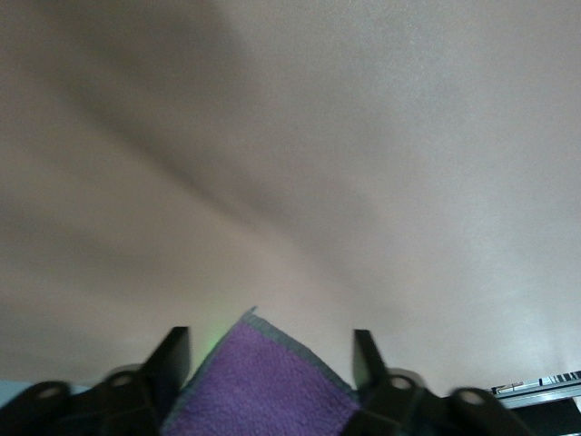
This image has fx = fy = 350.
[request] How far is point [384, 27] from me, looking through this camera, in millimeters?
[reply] Around 224mm.
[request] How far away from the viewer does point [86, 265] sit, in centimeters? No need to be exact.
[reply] 40cm from the camera.
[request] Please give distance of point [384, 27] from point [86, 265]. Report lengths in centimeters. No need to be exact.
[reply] Close to 38cm.
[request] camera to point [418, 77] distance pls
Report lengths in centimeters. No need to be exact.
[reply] Close to 25cm.
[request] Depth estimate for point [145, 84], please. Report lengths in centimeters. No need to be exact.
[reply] It's about 24cm away.
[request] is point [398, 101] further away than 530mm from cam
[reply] no
